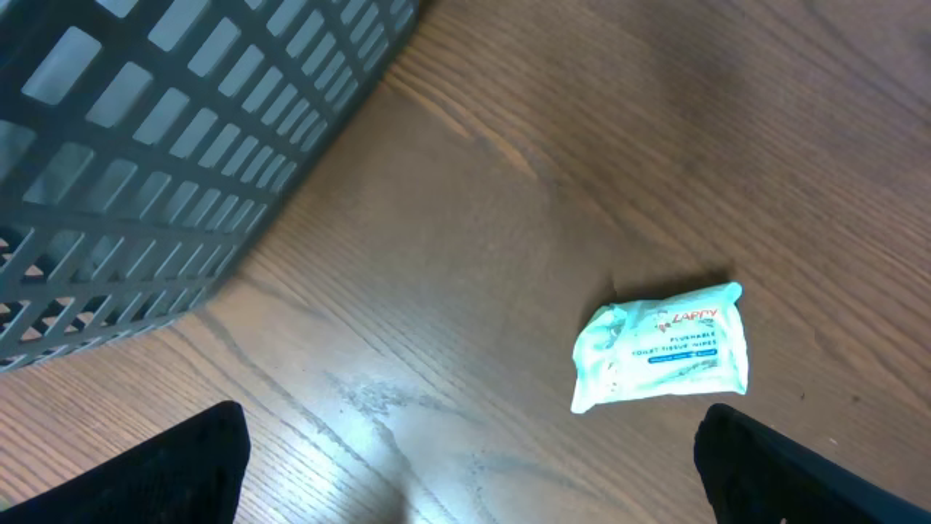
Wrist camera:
Input: Hey, is the pale teal plastic packet at (658, 347) within 40 centimeters of your fingertips right now?
a: Yes
b: No
Output: a
